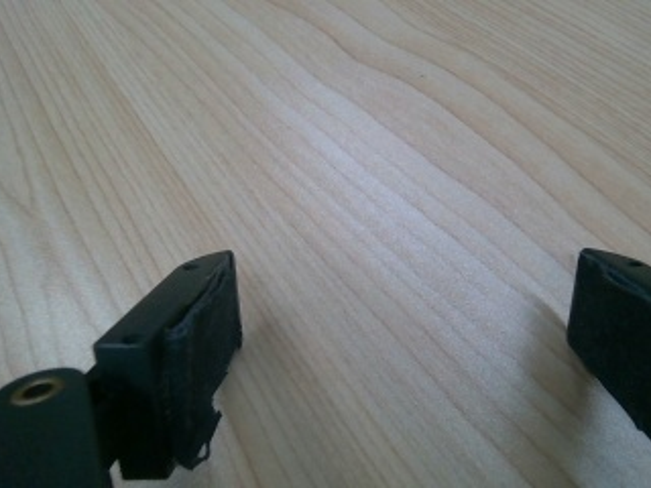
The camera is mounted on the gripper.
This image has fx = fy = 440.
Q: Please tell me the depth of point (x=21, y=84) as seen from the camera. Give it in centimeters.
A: around 15.4 cm
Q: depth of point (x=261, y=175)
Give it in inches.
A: around 5.1 in
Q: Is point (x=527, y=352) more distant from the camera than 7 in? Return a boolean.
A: false
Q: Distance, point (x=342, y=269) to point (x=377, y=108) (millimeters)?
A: around 57 mm
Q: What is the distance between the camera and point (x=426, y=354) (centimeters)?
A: around 10.0 cm
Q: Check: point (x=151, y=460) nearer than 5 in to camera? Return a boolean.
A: true
